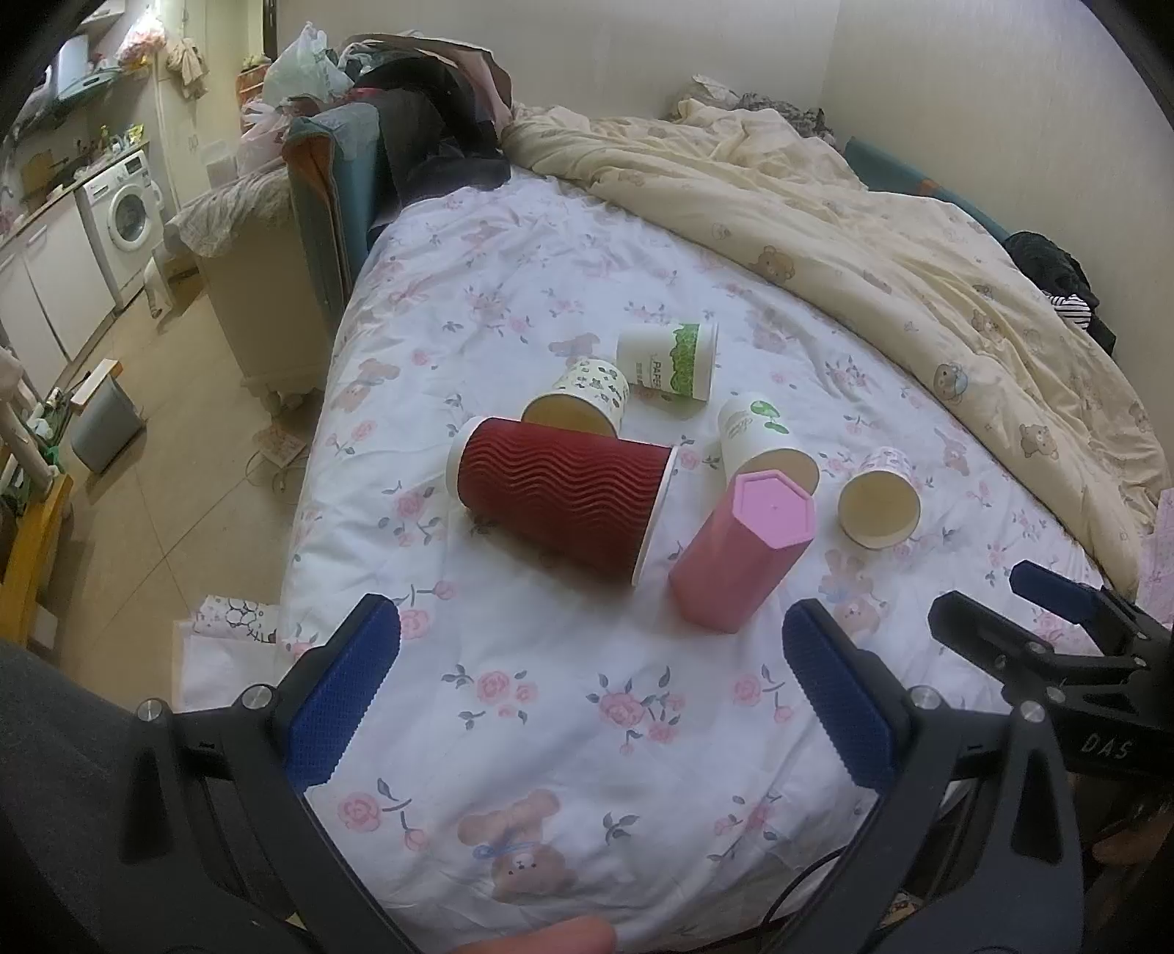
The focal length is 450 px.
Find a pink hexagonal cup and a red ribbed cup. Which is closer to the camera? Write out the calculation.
Pink hexagonal cup: pixel (760, 528), depth ≈ 21.3 cm
Red ribbed cup: pixel (580, 494), depth ≈ 24.2 cm
Depths: 21.3 < 24.2
Answer: pink hexagonal cup
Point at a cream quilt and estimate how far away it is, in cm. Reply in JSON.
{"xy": [902, 269], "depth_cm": 57.5}
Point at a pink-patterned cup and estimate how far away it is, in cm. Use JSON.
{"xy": [878, 501], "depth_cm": 30.2}
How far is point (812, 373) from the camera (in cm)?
46.4
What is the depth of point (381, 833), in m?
0.147
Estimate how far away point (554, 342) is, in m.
0.428
